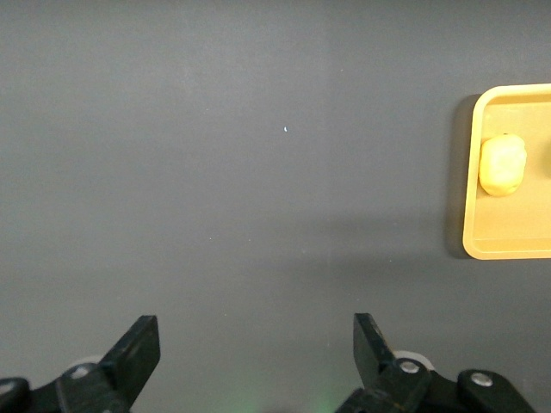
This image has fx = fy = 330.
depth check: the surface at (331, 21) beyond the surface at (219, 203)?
No.
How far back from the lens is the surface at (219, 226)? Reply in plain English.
The picture puts the surface at (219, 226) at a depth of 566mm.
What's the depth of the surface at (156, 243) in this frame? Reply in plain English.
The surface at (156, 243) sits 577mm from the camera.
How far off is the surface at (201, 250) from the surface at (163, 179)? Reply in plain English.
The direct distance between the surface at (163, 179) and the surface at (201, 250) works out to 137mm.
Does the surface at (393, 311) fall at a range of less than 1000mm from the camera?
Yes.
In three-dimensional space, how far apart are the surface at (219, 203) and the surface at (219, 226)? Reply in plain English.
The surface at (219, 203) and the surface at (219, 226) are 41mm apart.
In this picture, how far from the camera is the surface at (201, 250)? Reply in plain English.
The surface at (201, 250) has a depth from the camera of 578mm.
